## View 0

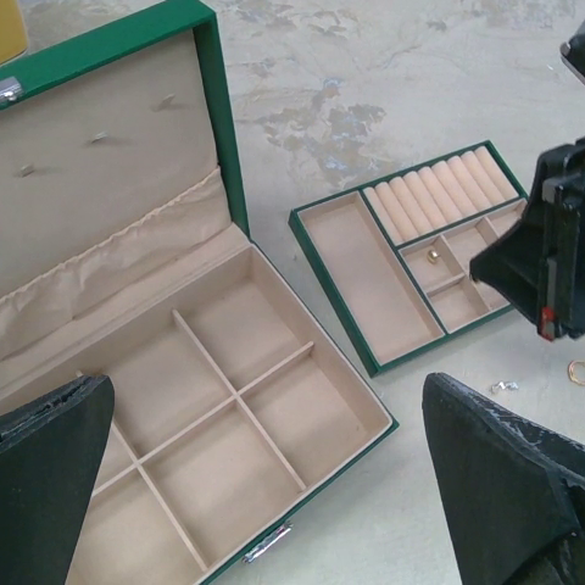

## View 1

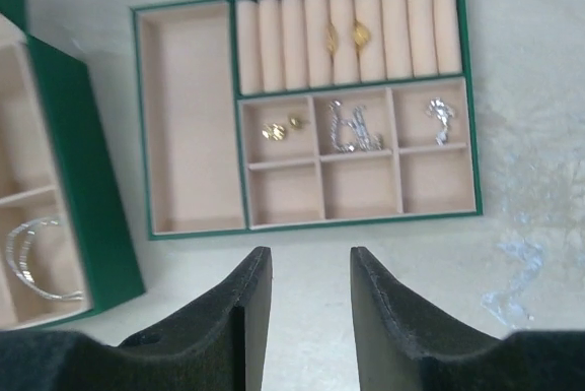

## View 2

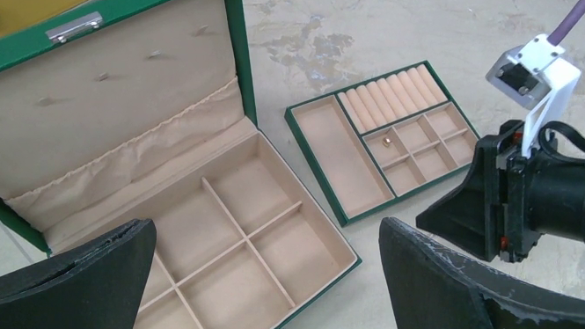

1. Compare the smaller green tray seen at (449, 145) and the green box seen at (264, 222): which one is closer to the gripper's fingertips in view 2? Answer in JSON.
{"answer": "green box"}
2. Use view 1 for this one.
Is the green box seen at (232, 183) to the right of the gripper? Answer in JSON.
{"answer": false}
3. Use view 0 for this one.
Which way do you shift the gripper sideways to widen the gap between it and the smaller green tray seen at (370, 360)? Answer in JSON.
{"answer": "left"}
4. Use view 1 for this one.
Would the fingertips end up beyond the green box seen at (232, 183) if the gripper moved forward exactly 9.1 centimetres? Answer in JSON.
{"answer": false}
